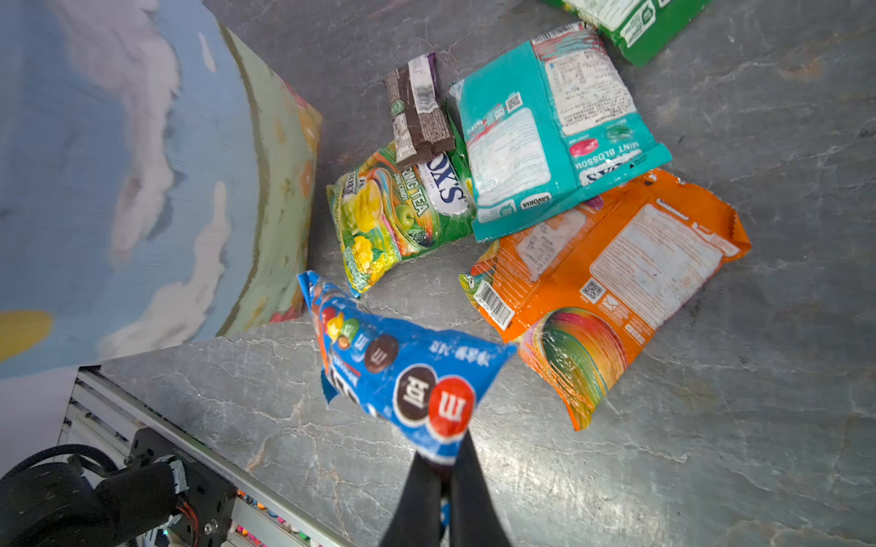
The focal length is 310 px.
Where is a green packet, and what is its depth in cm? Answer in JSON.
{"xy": [397, 213], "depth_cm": 26.5}
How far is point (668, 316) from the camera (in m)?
0.194
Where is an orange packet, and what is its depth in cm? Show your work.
Pixel: (579, 283)
Endpoints: (520, 354), (688, 184)
Size in pixels = √((688 − 520)² + (354 − 184)²) = 239 px
Actual size ≈ 15.9 cm
Depth = focal length × actual size / size in pixels = 310 × 15.9 / 239 = 20.6 cm
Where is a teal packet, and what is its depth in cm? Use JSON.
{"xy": [561, 141], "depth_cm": 22.3}
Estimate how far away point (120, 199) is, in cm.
15.4
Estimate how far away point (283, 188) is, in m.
0.259
